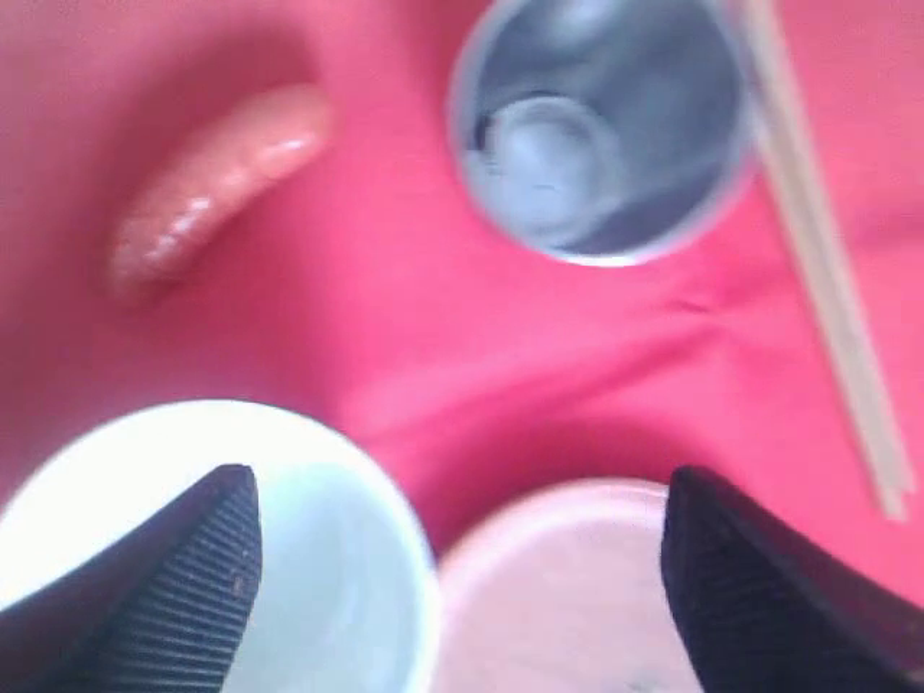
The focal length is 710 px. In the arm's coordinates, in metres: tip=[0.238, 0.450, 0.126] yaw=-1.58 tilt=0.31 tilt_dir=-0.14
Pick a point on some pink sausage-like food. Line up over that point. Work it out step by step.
Pink sausage-like food: at (218, 179)
Going straight down, the gripper lands at: (439, 394)
Error right in the image ≈ -0.073 m
Error up in the image ≈ 0.071 m
Image right, in the arm's axes = (cos(yaw), sin(yaw)) = (cos(-1.58), sin(-1.58)) = (-0.009, -1.000)
Image up, in the arm's axes = (-sin(yaw), cos(yaw)) = (1.000, -0.009)
Move = error right * image right + error up * image up = -0.073 * (-0.009, -1.000) + 0.071 * (1.000, -0.009) = (0.072, 0.072) m
Target = tip + move = (0.238, 0.450) + (0.072, 0.072) = (0.310, 0.522) m
Length of the move = sqrt(0.072^2 + 0.072^2) = 0.102 m
Already lined up (within 0.02 m)? 0.102 >= 0.02, so no
